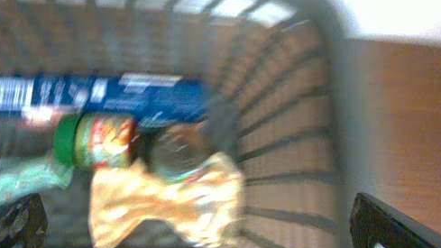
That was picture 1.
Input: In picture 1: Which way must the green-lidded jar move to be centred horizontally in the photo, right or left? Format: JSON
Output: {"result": "right"}
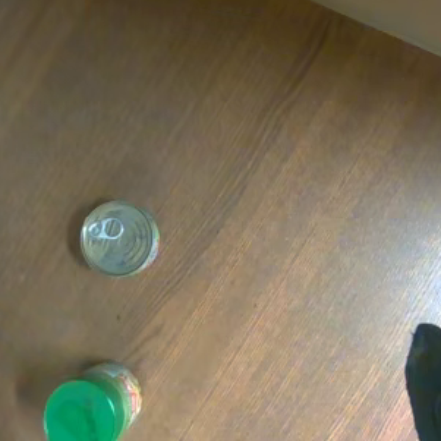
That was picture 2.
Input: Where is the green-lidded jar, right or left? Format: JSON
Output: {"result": "left"}
